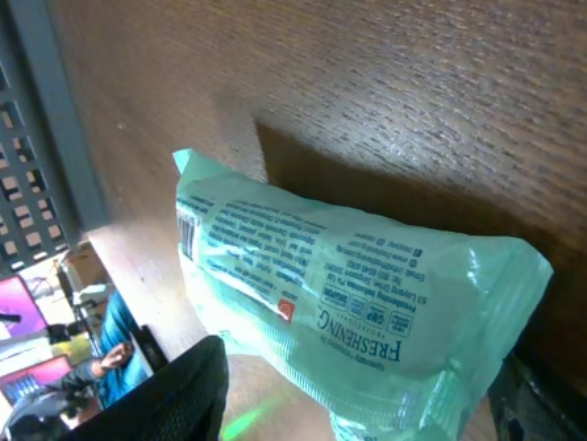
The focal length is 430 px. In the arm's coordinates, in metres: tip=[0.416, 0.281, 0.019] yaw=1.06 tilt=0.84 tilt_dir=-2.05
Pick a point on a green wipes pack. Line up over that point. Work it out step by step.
Green wipes pack: at (382, 307)
Going straight down, the gripper lands at: (355, 359)
Offset right in the image ≈ 0.004 m
Offset up in the image ≈ 0.015 m
Image right, in the arm's axes = (cos(yaw), sin(yaw)) = (cos(1.06), sin(1.06)) = (0.489, 0.872)
Image up, in the arm's axes = (-sin(yaw), cos(yaw)) = (-0.872, 0.489)
Move = offset right × image right + offset up × image up = 0.004 × (0.489, 0.872) + 0.015 × (-0.872, 0.489) = (-0.011, 0.011) m
Goal = tip + move = (0.416, 0.281) + (-0.011, 0.011) = (0.405, 0.292) m
Distance to move = √((-0.011)² + 0.011²) = 0.016 m
Lined up before moving (within 0.02 m)? 0.016 < 0.02, so yes
